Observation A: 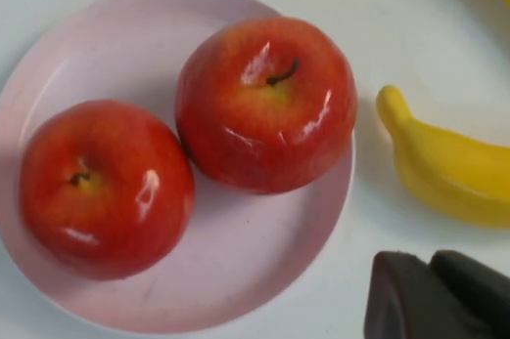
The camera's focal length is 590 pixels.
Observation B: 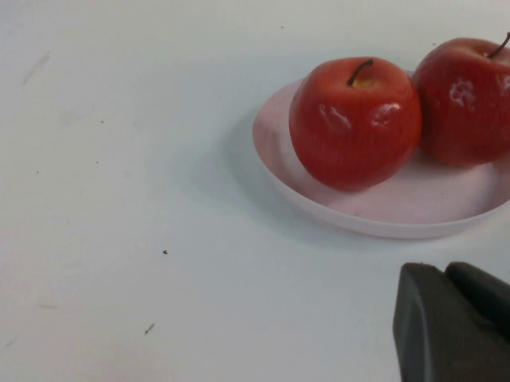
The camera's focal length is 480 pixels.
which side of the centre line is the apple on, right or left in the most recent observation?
right
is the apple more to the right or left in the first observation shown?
left
